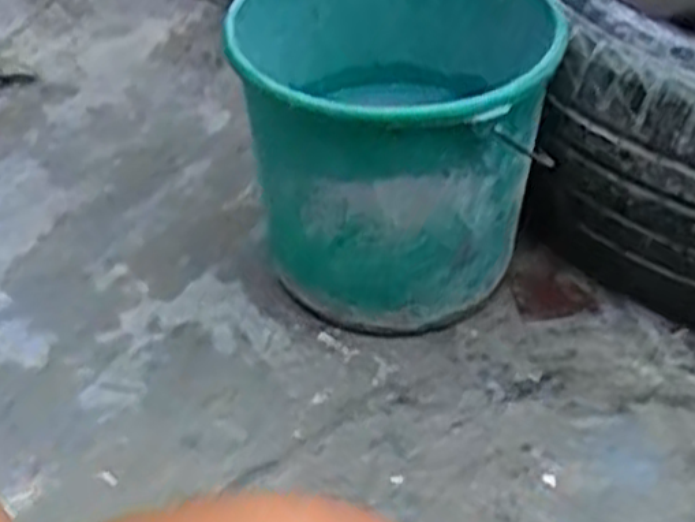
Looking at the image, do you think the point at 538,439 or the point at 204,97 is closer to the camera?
the point at 538,439

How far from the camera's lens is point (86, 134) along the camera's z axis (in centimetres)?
117.2

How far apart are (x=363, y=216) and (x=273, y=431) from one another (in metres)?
0.19

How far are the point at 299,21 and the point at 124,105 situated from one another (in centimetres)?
37.5

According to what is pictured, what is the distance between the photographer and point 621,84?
822mm

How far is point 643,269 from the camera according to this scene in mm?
917

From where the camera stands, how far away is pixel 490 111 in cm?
74.7

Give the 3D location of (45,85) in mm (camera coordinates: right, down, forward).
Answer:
(-353, -205, 1244)

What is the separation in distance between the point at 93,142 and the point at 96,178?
0.216ft

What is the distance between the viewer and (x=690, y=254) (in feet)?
2.86

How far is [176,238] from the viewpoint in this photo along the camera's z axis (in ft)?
3.42

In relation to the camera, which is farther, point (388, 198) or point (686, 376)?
point (686, 376)

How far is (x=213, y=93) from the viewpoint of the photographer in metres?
1.20

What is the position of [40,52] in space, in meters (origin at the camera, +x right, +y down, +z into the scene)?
(-0.373, -0.253, 1.293)

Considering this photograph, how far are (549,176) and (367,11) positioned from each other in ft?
0.71

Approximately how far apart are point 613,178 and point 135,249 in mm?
461

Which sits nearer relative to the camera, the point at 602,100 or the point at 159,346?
the point at 602,100

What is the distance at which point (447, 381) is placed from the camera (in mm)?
906

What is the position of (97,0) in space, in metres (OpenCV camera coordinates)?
(-0.325, -0.338, 1.385)

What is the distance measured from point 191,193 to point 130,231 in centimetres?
7.6

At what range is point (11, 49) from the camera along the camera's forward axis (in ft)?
4.24

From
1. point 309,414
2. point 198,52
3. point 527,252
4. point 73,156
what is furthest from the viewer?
point 198,52

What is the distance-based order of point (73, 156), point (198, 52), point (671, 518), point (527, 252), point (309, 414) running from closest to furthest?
point (671, 518) → point (309, 414) → point (527, 252) → point (73, 156) → point (198, 52)
